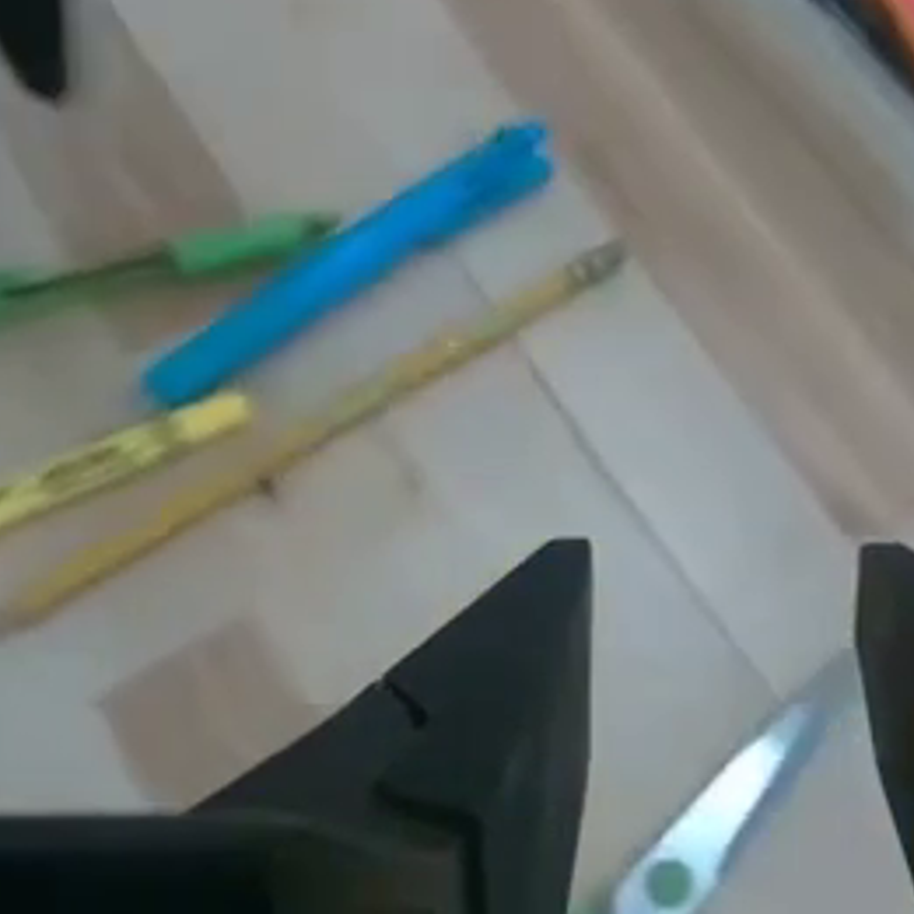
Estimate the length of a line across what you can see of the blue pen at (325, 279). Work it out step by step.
Actual span: about 13.1 cm
Edge pixels: (147, 391), (545, 143)
Span in pixels = sqrt((545 - 147)^2 + (391 - 143)^2) = 469 px
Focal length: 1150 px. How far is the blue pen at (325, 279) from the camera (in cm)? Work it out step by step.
Depth = focal length * actual span / span in pixels = 1150 * 13.1 / 469 = 32.1 cm
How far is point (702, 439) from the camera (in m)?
0.313
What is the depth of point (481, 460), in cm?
29.7
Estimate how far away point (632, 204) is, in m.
0.342
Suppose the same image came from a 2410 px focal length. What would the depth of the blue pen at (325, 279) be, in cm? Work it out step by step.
Depth = focal length * actual span / span in pixels = 2410 * 13.1 / 469 = 67.3 cm
